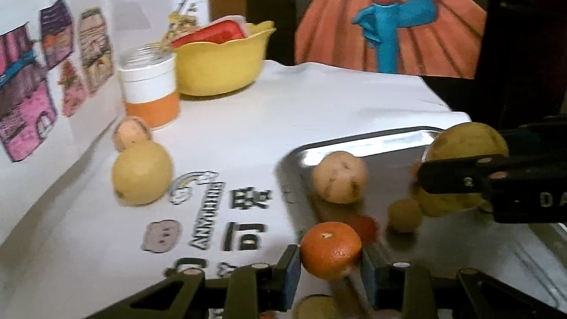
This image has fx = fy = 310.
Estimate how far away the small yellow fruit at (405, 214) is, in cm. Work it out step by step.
Physical size ~ 2.7 cm
Edges: (405, 198), (405, 233)
Size in pixels = 233 - 198 = 35 px
Distance from the camera = focal length * physical size / size in pixels = 310 * 2.7 / 35 = 23.9 cm
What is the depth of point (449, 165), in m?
0.151
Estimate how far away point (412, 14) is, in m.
0.786
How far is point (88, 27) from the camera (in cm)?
24.1
